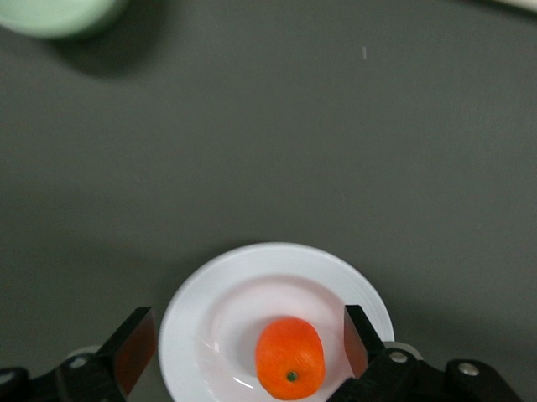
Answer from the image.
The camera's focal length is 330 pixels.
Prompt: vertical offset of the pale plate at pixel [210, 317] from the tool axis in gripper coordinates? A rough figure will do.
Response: down 0.06 m

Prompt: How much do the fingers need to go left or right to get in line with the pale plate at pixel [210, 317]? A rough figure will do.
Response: left 0.05 m

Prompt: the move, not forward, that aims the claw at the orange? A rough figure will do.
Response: right 0.03 m; down 0.08 m

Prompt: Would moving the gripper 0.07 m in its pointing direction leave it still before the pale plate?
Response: yes

